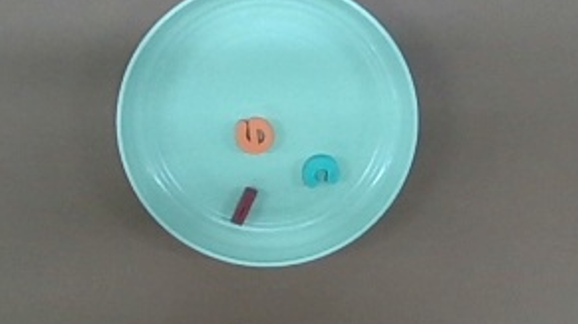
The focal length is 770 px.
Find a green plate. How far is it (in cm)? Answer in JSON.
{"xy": [285, 50], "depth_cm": 51.2}
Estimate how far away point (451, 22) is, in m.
0.52
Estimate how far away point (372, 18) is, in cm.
48.7
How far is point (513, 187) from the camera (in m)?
0.55
